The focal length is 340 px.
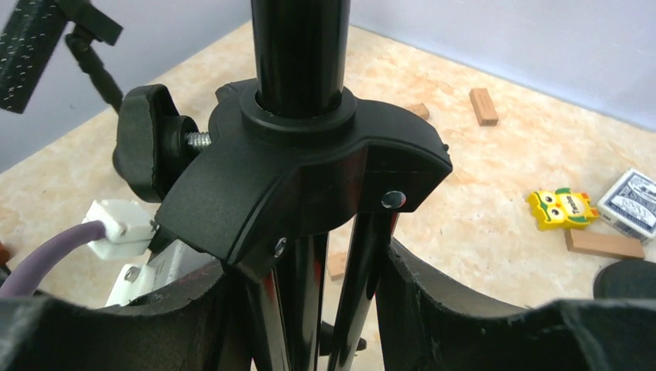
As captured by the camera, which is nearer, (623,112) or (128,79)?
(623,112)

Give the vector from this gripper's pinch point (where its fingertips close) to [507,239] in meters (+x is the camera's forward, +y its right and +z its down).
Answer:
(0.260, 0.224, 0.044)

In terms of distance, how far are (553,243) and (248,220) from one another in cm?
44.5

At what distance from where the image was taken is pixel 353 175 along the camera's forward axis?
0.290ft

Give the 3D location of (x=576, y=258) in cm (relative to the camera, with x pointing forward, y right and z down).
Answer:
(39.1, 29.4, 8.4)

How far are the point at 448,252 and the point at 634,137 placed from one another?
367 mm

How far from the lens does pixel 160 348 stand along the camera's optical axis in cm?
5.1

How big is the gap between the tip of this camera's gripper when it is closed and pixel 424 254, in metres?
0.29

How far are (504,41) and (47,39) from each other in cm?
64.4

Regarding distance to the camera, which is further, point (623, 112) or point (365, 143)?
point (623, 112)

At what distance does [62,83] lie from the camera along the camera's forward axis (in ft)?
1.83

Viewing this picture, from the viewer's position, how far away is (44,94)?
546mm

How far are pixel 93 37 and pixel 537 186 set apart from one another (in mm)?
581

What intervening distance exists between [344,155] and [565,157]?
1.726 ft

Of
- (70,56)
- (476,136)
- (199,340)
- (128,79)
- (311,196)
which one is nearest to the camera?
(199,340)

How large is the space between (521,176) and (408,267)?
1.457 feet

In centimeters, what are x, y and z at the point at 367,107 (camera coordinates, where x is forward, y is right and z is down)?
(10.0, 1.2, -2.4)

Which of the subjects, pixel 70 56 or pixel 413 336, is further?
pixel 70 56

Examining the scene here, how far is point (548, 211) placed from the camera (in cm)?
40.9

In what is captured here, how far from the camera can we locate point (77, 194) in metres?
0.47

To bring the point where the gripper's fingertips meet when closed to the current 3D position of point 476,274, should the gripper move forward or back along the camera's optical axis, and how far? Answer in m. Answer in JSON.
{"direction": "forward", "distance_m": 0.236}

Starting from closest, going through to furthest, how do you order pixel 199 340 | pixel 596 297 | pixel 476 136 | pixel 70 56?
pixel 199 340
pixel 596 297
pixel 476 136
pixel 70 56

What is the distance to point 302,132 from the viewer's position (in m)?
0.08

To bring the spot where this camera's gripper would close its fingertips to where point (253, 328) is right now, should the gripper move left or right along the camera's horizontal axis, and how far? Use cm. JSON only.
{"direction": "left", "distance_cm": 1.9}

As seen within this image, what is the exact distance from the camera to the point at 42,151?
52.8 centimetres

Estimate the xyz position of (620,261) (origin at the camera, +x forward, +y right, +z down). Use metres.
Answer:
(0.374, 0.330, 0.084)

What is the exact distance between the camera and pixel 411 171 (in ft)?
0.30
